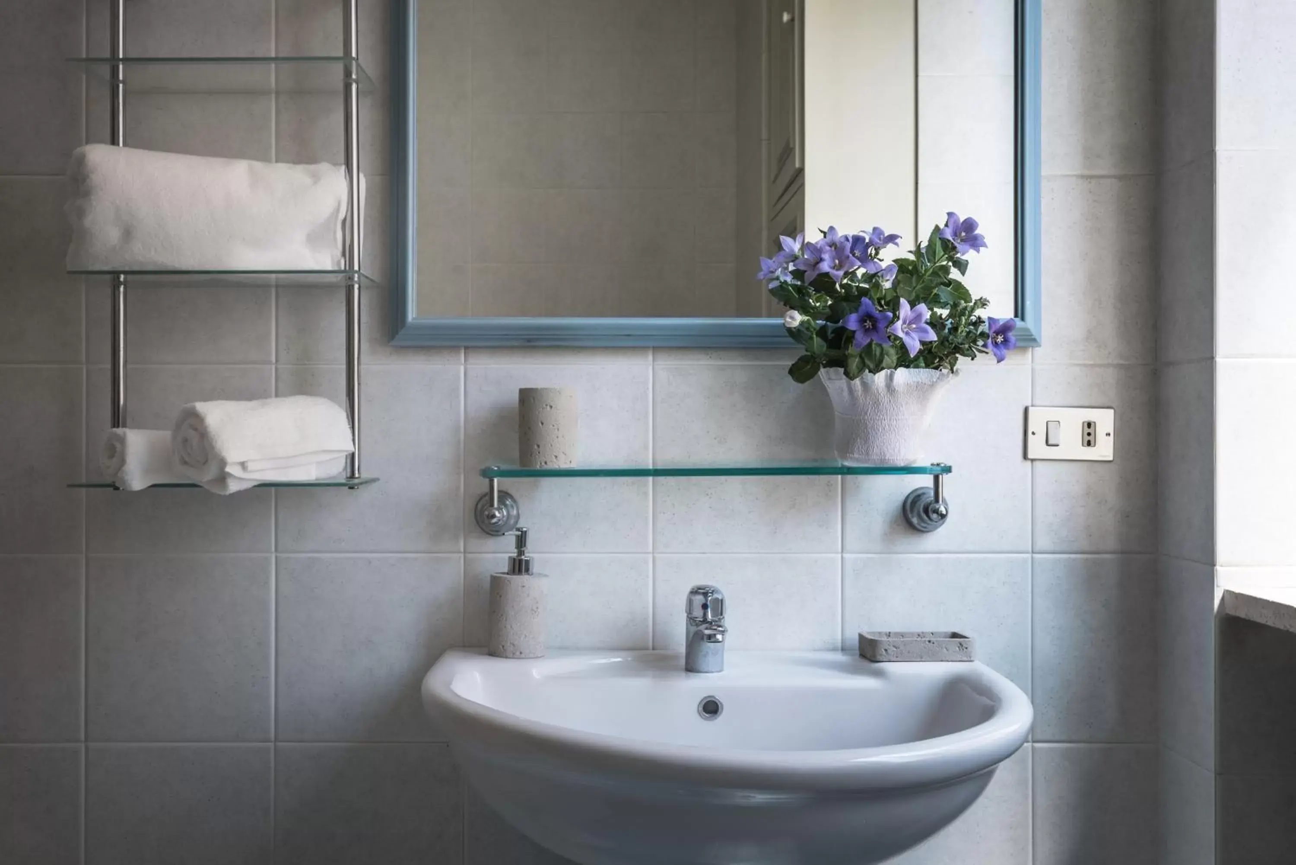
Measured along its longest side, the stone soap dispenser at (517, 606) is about 15 centimeters.
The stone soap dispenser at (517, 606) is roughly 7 centimeters across.
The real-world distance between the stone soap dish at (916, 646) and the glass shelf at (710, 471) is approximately 31 centimeters.
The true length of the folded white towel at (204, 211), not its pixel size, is 33 centimeters.
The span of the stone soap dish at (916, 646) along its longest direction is 13 centimeters.
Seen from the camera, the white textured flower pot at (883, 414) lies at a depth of 152 centimeters.
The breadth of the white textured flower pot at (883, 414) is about 15 centimeters.
